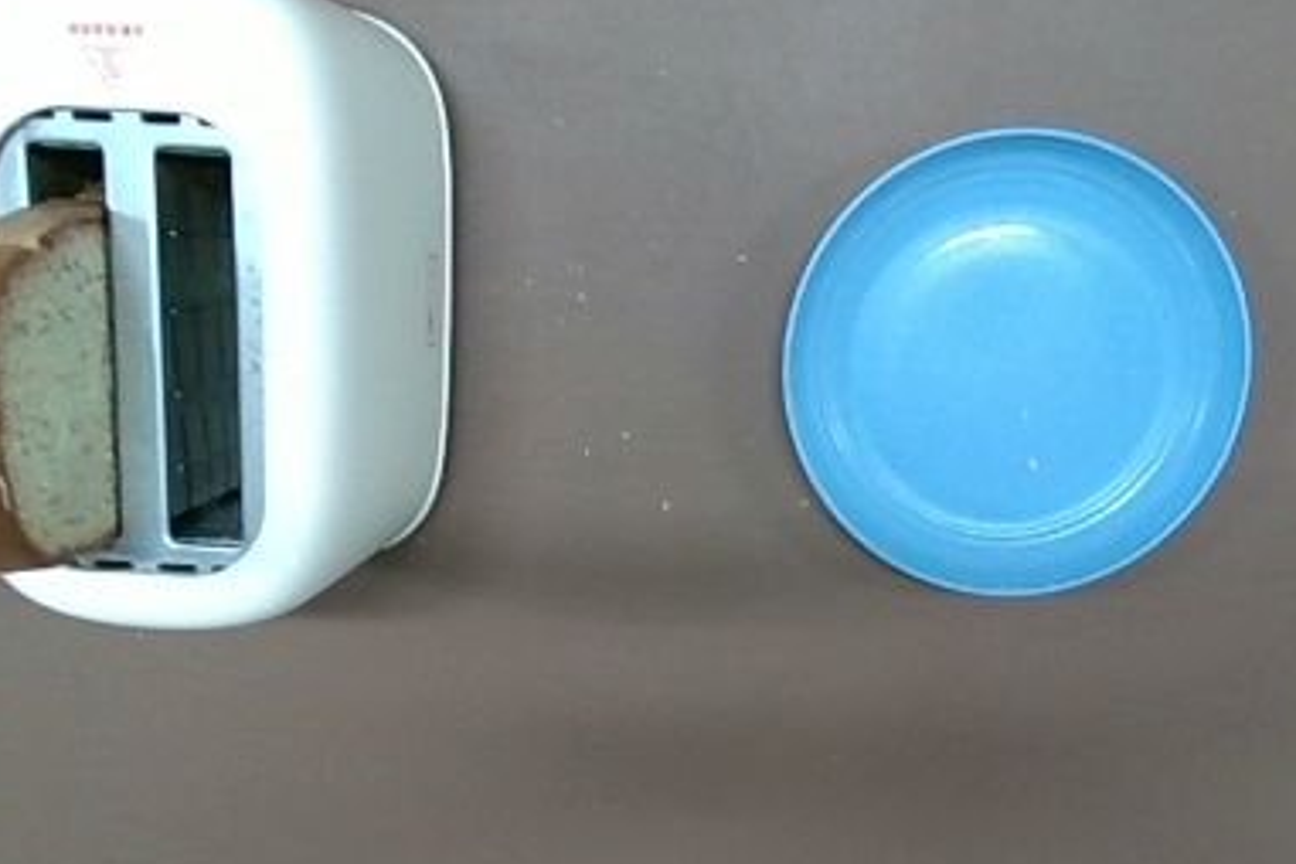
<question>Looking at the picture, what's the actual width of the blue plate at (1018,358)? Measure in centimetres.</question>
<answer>Around 20.0 centimetres, I'd say.</answer>
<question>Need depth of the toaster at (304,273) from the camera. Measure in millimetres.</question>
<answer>It's about 424 millimetres away.</answer>
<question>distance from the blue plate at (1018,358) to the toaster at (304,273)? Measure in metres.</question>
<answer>~0.304 metres</answer>
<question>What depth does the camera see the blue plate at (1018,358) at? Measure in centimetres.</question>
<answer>It's 57.7 centimetres away.</answer>
